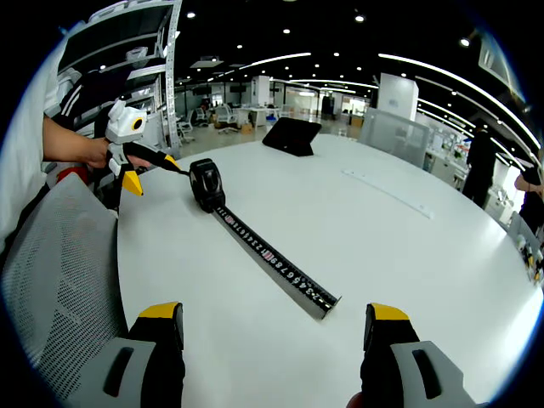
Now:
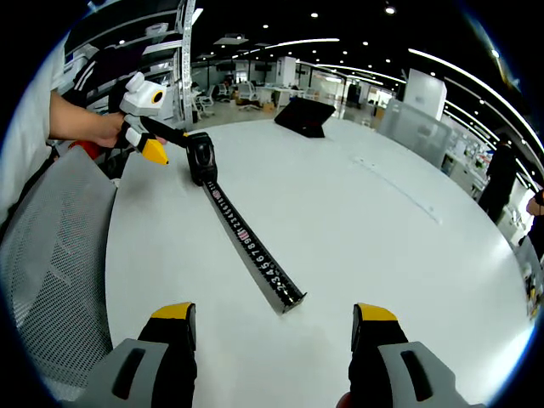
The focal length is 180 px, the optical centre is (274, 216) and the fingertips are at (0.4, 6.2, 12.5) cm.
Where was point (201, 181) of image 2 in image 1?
[210, 208]
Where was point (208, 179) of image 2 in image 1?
[217, 205]
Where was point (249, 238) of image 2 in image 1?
[275, 258]
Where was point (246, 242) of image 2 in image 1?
[273, 262]
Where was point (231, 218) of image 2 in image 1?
[252, 241]
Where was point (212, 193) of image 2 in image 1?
[225, 219]
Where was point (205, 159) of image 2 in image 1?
[214, 185]
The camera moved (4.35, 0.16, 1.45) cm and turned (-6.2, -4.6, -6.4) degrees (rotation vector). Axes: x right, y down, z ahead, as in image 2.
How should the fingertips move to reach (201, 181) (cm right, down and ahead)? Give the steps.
Same point in image 1: (210, 208)
Lens distortion: too large to triangulate
Estimated depth ≈ 29.2 cm
Right of the camera ≈ -12.8 cm
Down from the camera ≈ -6.1 cm
From the fingertips = (right, down, depth) − fingertips = (-12.8, -6.1, 29.2) − (0.4, 6.2, 12.5) = (-13.2, -12.3, 16.7) cm
Between the fingers? no
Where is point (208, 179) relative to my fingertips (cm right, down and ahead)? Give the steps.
Same point in image 1: (217, 205)
Lens distortion: too large to triangulate
Estimated depth ≈ 29.2 cm
Right of the camera ≈ -11.4 cm
Down from the camera ≈ -6.4 cm
From the fingertips = (right, down, depth) − fingertips = (-11.4, -6.4, 29.2) − (0.4, 6.2, 12.5) = (-11.8, -12.6, 16.7) cm
Between the fingers? no
